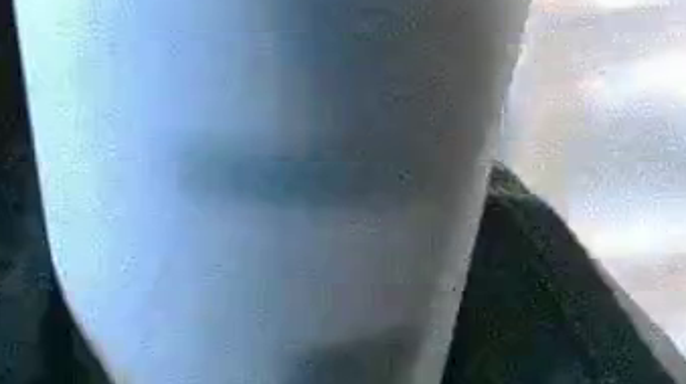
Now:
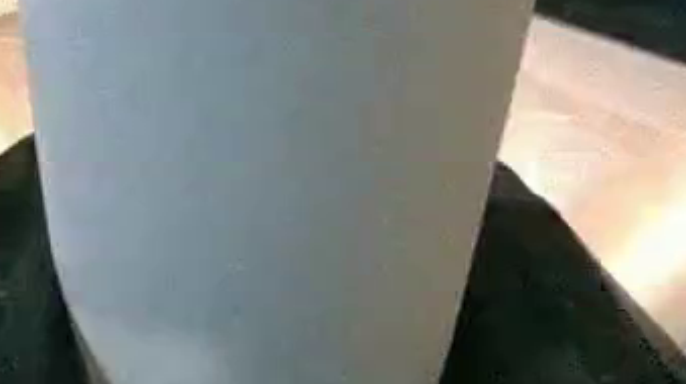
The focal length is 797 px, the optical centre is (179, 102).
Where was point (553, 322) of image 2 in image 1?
on the gripper
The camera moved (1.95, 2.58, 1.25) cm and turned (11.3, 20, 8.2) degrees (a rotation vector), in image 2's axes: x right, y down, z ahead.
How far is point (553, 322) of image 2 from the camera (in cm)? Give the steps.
Match in image 1: it moves with the camera, so can't triangulate
Depth by eye ≈ 6.3 cm
